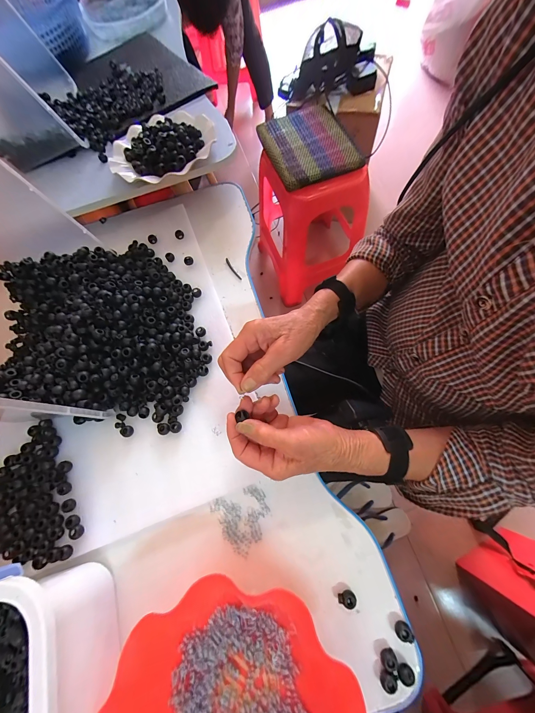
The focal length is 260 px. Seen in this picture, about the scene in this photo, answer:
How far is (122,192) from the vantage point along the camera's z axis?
449mm

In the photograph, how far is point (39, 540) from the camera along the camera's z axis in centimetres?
32.1

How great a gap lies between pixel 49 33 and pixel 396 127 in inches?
61.48

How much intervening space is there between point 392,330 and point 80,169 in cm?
65.4

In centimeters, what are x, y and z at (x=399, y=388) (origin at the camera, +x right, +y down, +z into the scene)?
(20.4, 5.0, 40.5)

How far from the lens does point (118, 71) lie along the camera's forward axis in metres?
0.609

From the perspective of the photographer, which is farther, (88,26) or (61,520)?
(88,26)

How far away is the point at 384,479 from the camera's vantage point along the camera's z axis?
29.2 cm

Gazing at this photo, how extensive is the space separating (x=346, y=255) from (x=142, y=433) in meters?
0.936

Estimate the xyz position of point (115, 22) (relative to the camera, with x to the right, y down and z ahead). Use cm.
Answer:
(-37.6, -82.7, 64.9)

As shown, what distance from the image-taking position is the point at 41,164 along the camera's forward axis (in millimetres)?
520

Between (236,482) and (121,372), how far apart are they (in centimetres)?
21.8

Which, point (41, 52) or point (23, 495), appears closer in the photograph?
point (23, 495)

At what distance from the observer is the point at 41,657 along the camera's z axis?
206 mm

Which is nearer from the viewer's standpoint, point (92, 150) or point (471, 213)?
point (471, 213)

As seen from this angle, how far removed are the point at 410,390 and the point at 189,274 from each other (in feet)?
1.340

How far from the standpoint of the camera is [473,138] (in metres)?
0.207

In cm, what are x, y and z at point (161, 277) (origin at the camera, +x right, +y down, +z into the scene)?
(-17.7, -13.1, 43.7)

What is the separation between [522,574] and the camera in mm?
649

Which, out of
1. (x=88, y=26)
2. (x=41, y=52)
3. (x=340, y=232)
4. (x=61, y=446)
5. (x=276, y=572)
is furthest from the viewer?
(x=340, y=232)

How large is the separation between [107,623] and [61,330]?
1.156ft

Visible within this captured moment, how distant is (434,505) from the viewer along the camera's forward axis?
1.009 feet

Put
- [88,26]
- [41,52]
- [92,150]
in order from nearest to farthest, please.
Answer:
1. [92,150]
2. [41,52]
3. [88,26]
